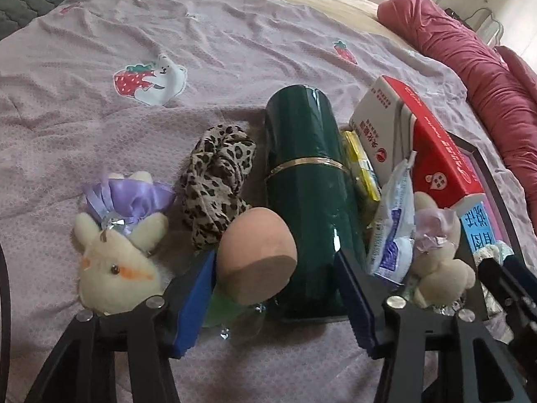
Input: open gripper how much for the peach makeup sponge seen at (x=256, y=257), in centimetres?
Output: I'd estimate 3.8 centimetres.
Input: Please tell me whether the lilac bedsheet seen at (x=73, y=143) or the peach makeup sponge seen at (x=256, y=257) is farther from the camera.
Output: The farther one is the lilac bedsheet.
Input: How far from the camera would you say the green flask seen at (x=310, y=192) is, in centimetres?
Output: Maybe 15.6 centimetres.
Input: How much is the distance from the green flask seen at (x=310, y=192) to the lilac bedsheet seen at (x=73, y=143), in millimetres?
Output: The distance is about 193 millimetres.
